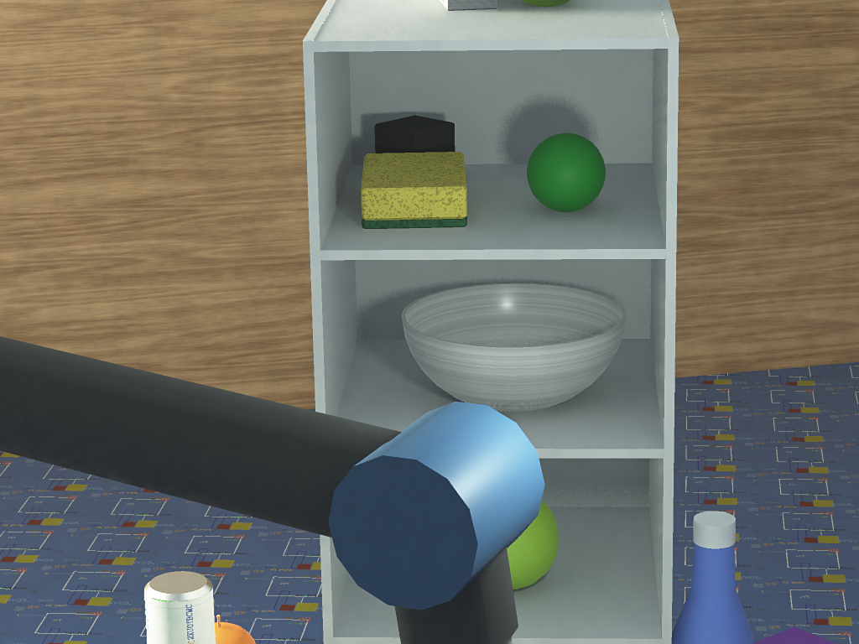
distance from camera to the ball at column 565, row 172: 5 feet
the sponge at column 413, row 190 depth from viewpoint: 5 feet
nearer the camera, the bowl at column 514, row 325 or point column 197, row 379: The bowl at column 514, row 325
